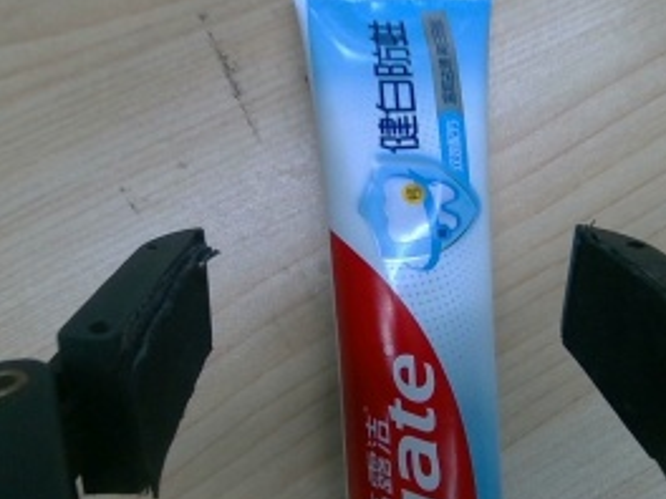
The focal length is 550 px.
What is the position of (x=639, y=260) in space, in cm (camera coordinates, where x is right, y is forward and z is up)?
(4.7, 8.3, -0.2)

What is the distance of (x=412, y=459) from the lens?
125 millimetres

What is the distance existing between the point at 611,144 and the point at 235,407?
13.5 centimetres

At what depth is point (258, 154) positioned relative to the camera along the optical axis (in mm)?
162

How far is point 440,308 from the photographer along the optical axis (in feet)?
0.431

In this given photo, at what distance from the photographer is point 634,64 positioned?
0.543ft

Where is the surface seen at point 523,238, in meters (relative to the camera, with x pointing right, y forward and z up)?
(0.056, 0.161, 0.003)

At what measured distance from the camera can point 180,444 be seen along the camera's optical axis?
0.512 feet

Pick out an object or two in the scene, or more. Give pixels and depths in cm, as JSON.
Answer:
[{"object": "toothpaste tube", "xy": [407, 243], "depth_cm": 13.4}]

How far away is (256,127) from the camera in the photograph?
0.534 feet

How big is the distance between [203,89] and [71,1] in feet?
0.164

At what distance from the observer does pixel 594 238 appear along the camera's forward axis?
0.092 meters

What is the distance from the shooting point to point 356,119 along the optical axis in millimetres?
142

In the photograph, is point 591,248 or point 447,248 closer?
point 591,248

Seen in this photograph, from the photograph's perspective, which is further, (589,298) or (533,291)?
(533,291)

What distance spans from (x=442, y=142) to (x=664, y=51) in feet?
0.277

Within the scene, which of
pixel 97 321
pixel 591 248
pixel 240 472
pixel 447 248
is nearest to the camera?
pixel 97 321

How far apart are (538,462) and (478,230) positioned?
0.232ft
